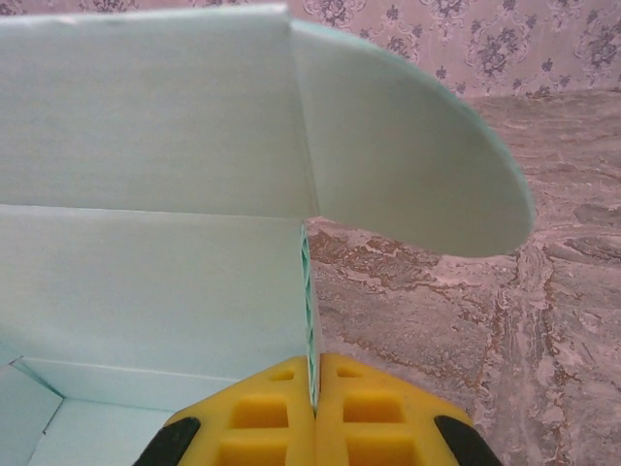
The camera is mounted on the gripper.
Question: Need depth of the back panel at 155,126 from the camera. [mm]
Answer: 59 mm from the camera.

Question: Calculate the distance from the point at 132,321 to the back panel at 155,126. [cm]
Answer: I'd say 8.5 cm.

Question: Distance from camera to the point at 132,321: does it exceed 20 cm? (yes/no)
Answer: no

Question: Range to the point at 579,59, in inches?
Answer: 16.1 in.

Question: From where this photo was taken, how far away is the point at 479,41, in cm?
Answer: Close to 39.9 cm.

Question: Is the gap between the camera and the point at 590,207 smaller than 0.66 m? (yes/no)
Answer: yes

